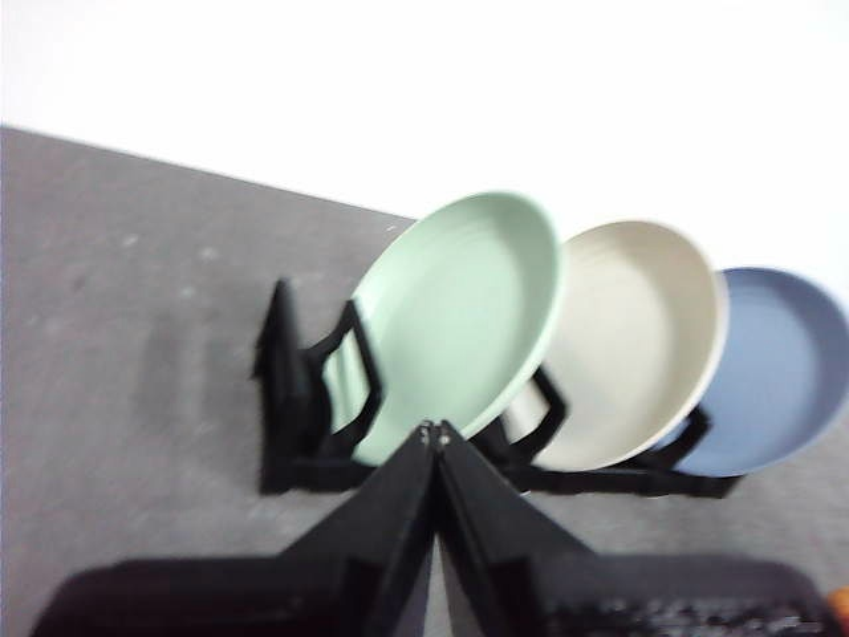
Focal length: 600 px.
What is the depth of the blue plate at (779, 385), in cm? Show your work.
Actual size ≈ 17.3 cm
Edge pixels: (751, 472), (799, 279)
Size in pixels = √((799 − 751)² + (472 − 279)²) = 199 px
Depth = focal length × actual size / size in pixels = 600 × 17.3 / 199 = 52.2 cm
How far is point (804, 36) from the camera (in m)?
0.784
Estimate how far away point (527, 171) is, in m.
0.813
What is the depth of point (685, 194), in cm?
91.5
